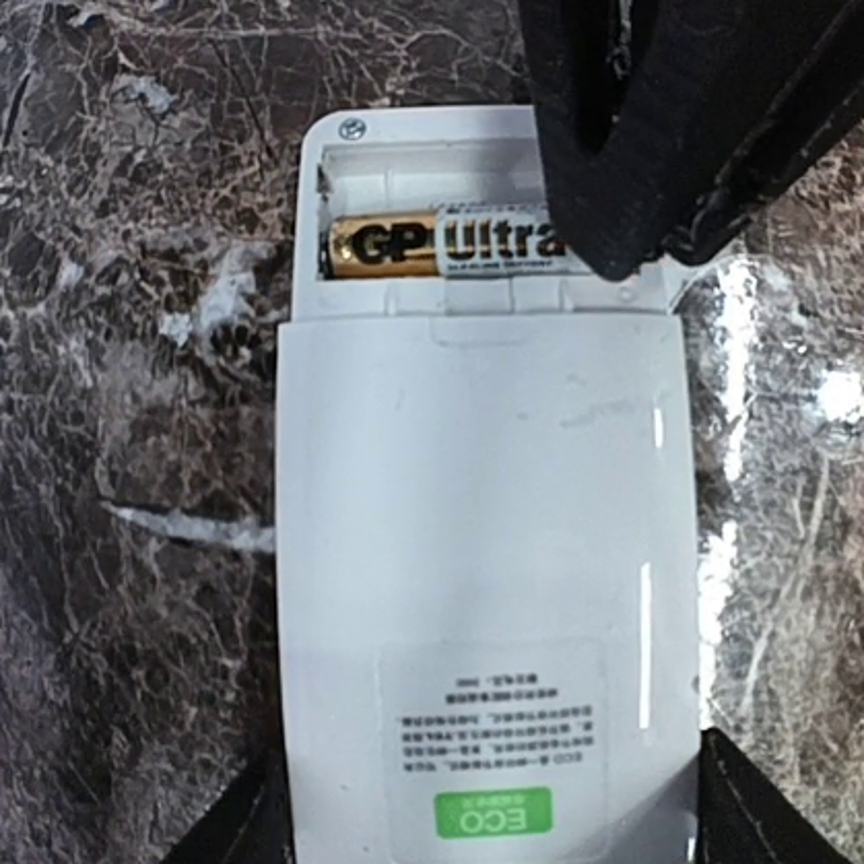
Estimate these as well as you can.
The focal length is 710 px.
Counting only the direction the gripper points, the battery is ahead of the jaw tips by 1.3 inches.
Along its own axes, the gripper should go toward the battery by 0.2 inches to the left and 2.7 inches up.
